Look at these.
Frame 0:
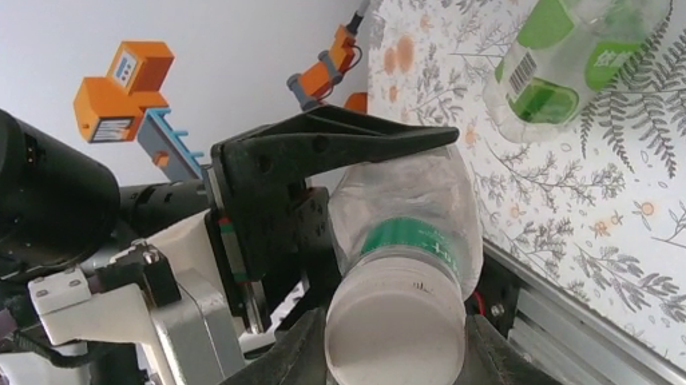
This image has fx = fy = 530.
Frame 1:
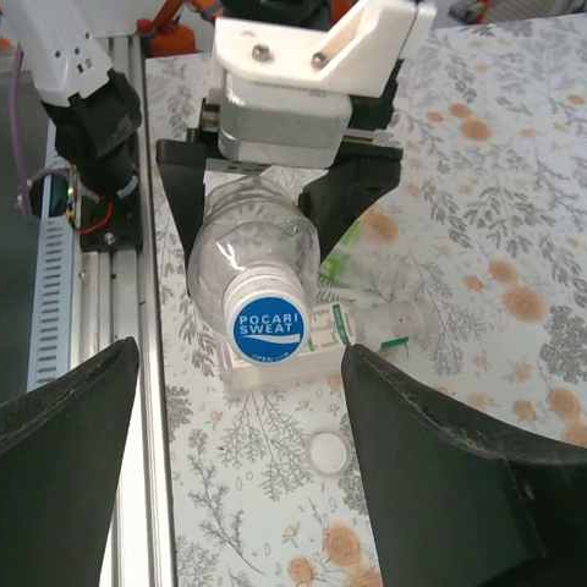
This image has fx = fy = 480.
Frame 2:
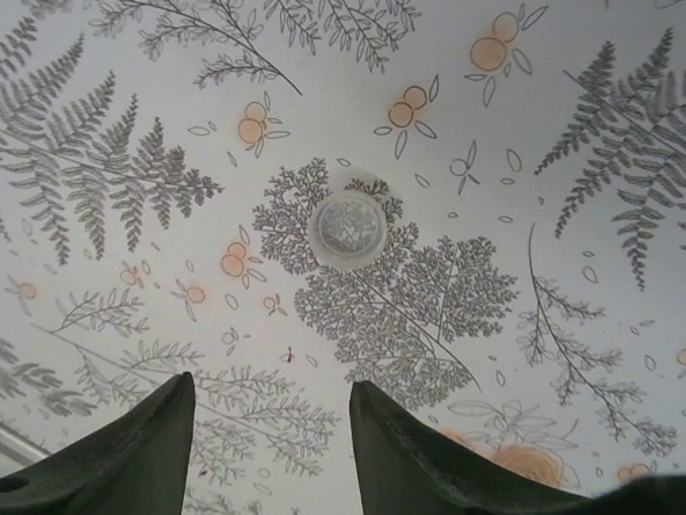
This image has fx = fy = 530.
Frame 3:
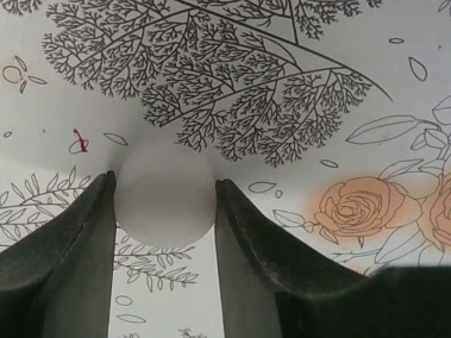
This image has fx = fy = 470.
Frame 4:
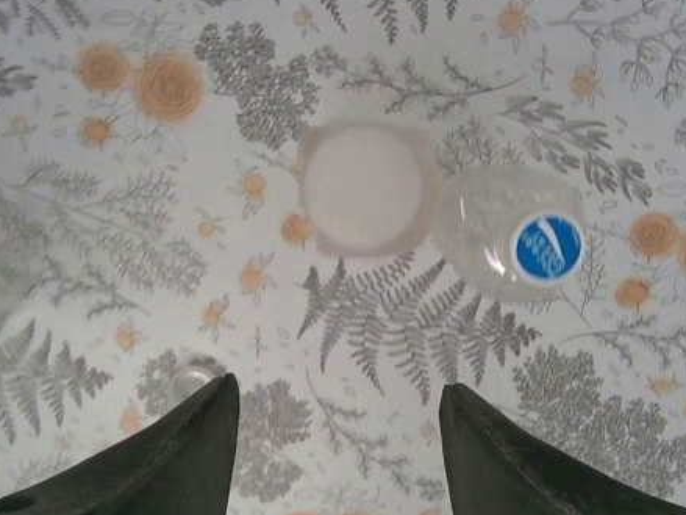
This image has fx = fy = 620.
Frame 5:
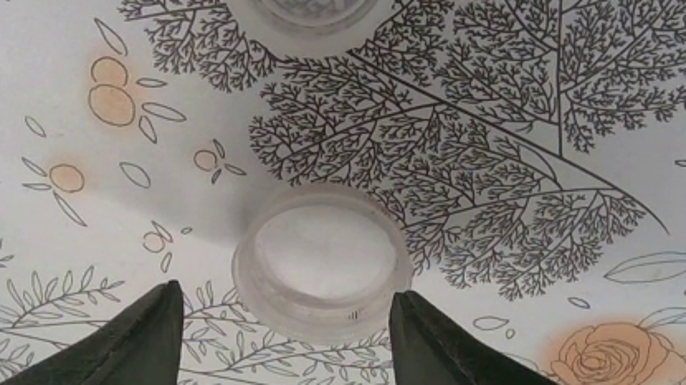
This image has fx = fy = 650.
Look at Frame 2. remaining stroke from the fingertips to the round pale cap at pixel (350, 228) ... 3.9 inches
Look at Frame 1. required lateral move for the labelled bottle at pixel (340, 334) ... right
